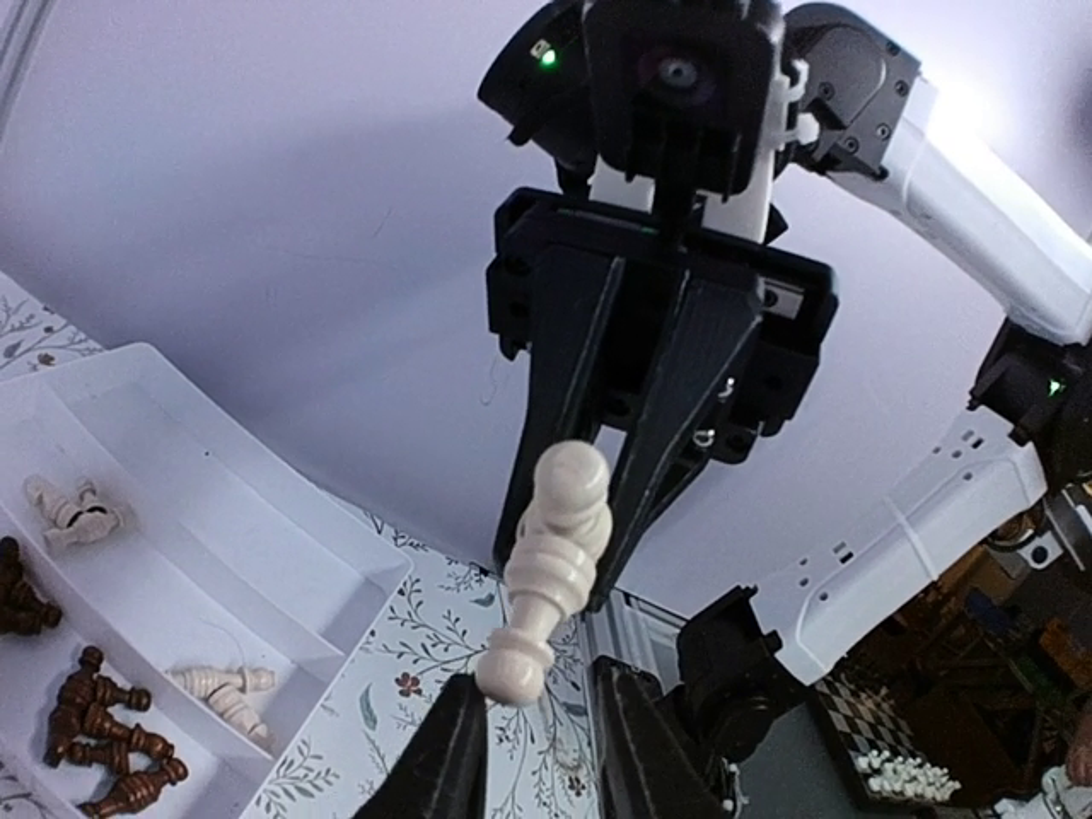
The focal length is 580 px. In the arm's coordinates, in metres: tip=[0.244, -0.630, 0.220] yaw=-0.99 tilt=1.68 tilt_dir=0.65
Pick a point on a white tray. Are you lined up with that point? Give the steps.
White tray: at (244, 598)
Where the gripper would land, going straight down: below the picture
Error right in the picture ~ -0.076 m
Error up in the picture ~ 0.158 m
Picture right, in the arm's axes = (cos(yaw), sin(yaw)) = (cos(-0.99), sin(-0.99)) = (0.549, -0.836)
Picture up, in the arm's axes = (-sin(yaw), cos(yaw)) = (0.836, 0.549)
Move = error right * picture right + error up * picture up = -0.076 * (0.549, -0.836) + 0.158 * (0.836, 0.549) = (0.090, 0.150) m
New position = tip + move = (0.244, -0.630) + (0.090, 0.150) = (0.334, -0.480) m
Distance to move = sqrt(0.090**2 + 0.150**2) = 0.175 m
Lined up (within 0.02 m)? 0.175 >= 0.02, so no
